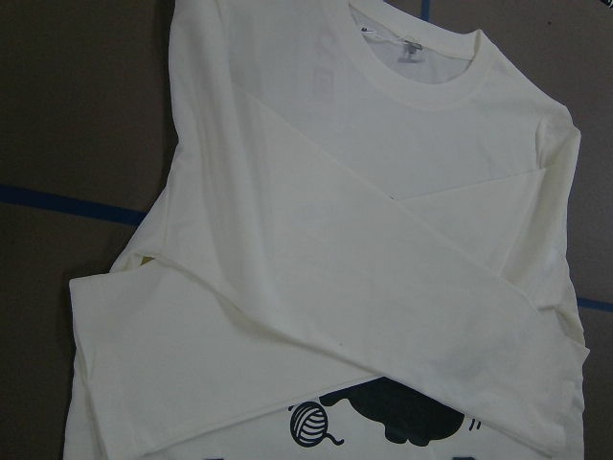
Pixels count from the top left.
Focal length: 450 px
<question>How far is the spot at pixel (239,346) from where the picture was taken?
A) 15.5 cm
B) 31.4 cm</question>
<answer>B) 31.4 cm</answer>
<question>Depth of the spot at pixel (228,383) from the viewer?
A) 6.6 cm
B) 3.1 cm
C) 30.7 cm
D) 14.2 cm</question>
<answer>C) 30.7 cm</answer>
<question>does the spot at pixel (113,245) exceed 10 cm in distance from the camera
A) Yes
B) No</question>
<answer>A) Yes</answer>
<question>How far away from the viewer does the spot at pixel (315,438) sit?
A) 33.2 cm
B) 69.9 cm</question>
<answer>A) 33.2 cm</answer>
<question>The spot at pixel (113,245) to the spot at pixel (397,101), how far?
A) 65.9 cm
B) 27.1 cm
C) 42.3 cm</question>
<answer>B) 27.1 cm</answer>
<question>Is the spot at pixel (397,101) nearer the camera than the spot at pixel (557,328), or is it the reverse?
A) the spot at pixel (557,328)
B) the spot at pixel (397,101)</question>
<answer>B) the spot at pixel (397,101)</answer>
